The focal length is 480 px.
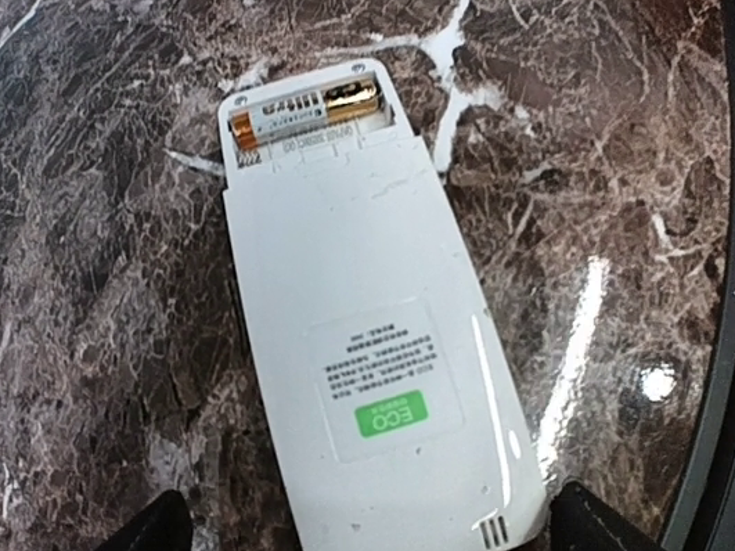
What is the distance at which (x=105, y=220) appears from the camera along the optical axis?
13.7cm

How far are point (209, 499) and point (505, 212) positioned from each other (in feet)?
0.367

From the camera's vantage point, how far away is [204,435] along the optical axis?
0.115 m

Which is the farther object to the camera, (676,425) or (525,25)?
(525,25)

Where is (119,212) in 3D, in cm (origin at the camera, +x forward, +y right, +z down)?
(13.7, -7.9, -2.0)

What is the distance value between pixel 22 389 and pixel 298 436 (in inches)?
3.84

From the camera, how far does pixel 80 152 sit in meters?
0.146

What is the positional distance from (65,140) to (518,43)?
0.171 metres

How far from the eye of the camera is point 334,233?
0.112m

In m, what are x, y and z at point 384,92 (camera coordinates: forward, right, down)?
(0.127, 0.005, -0.052)

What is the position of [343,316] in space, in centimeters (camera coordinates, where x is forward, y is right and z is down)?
(10.5, -0.5, 0.9)

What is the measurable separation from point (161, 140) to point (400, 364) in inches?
4.30

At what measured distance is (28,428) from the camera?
11.7 centimetres

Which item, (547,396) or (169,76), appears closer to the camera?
(547,396)

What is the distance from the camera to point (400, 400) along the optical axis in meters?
0.098

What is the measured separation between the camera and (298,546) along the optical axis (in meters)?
0.105

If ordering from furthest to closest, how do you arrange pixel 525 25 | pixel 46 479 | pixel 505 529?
pixel 525 25, pixel 46 479, pixel 505 529

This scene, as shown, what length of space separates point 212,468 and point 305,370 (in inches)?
1.62

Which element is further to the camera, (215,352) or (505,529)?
(215,352)

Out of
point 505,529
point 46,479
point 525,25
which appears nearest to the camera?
point 505,529

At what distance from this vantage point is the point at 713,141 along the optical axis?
0.133 metres

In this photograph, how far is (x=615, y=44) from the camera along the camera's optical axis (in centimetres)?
14.8

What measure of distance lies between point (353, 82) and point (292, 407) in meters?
0.091
